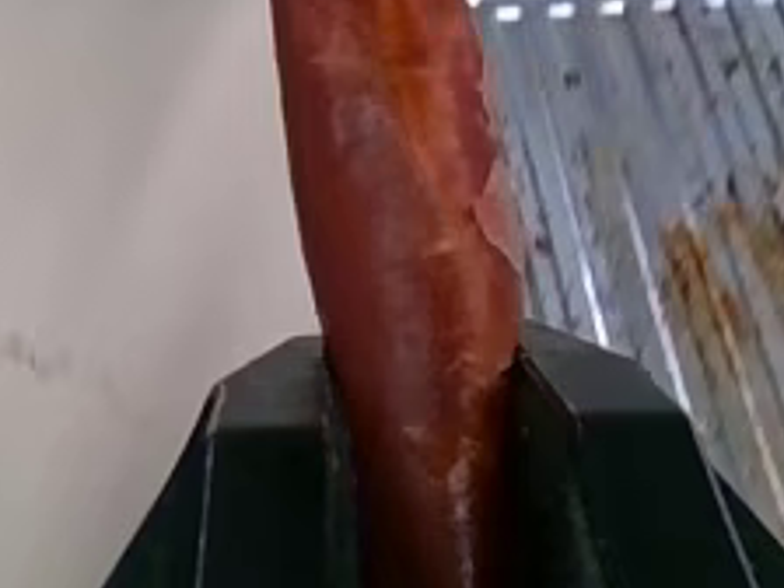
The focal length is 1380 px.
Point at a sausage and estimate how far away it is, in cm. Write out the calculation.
Location: (407, 208)
Edges: (322, 331), (520, 308)
Size in the image = sqrt((520 - 322)^2 + (331 - 308)^2) = 199 px
True size: about 1.3 cm
Depth = focal length * true size / size in the image = 1380 * 1.3 / 199 = 9.0 cm
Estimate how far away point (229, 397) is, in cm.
8.5
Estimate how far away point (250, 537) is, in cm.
7.0
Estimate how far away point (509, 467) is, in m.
0.080
